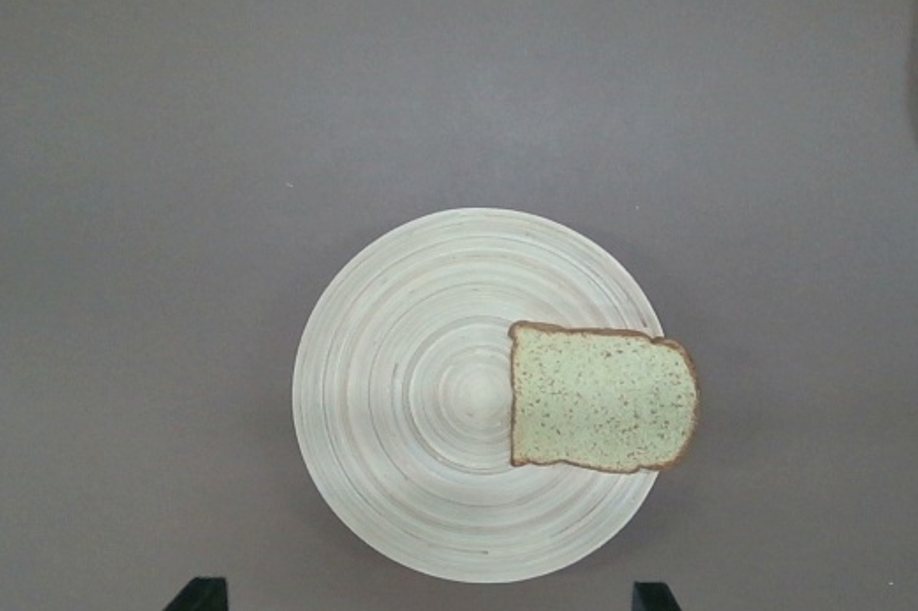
Is the gripper located left or right of the plate at column 402, row 368 in the camera view?
Options: right | left
Answer:
right
Going sideways, which direction moves the gripper toward the bread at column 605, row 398: right or left?
Options: left | right
Answer:
right
